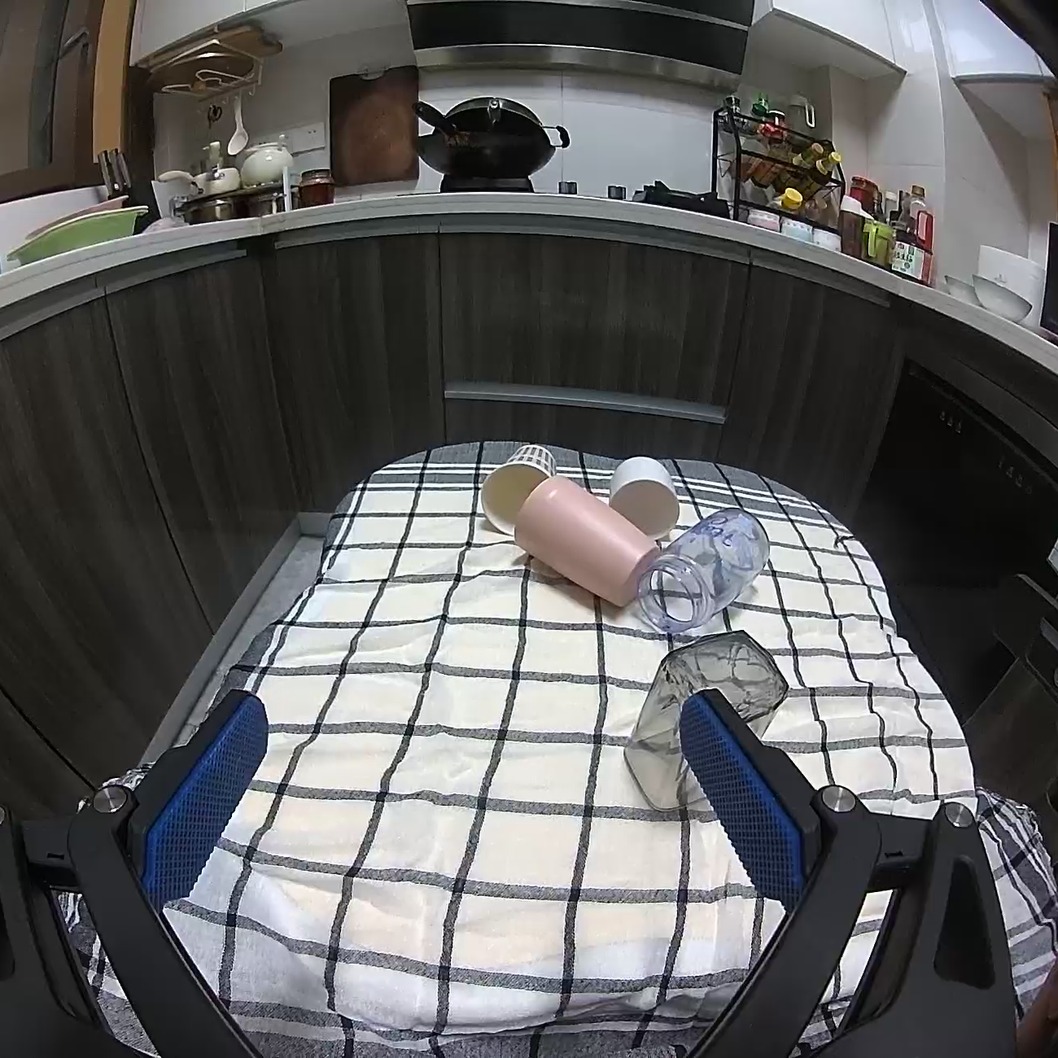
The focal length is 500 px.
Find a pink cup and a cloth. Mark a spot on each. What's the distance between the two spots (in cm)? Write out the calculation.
Pink cup: pixel (567, 526), depth ≈ 39.0 cm
Cloth: pixel (440, 865), depth ≈ 22.8 cm
Offset across the image ≈ 20.8 cm
Depth offset = 39.0 - 22.8 = 16.2 cm
Straight-line distance = √(offset across the image² + depth offset²) = √(20.8² + 16.2²) = 26.4 cm
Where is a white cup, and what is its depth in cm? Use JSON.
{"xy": [644, 494], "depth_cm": 43.9}
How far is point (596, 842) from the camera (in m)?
0.24
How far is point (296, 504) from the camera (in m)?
1.22
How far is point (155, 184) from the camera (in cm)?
87.5
